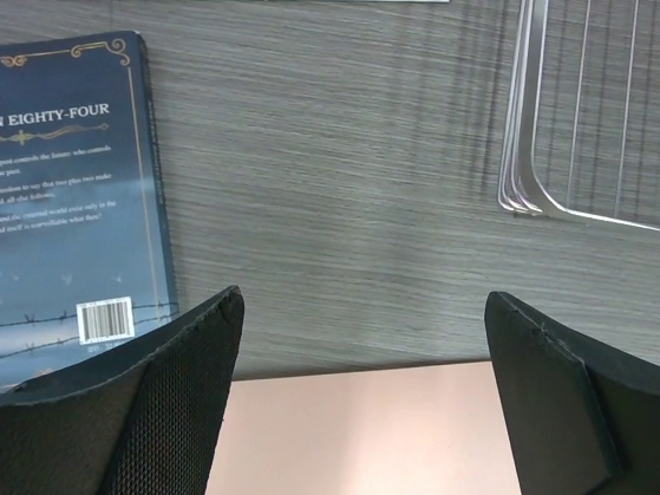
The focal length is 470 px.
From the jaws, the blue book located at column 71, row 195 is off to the left as seen in the photo.
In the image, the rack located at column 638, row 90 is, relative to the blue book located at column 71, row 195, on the right.
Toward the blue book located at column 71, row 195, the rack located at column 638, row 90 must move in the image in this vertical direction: down.
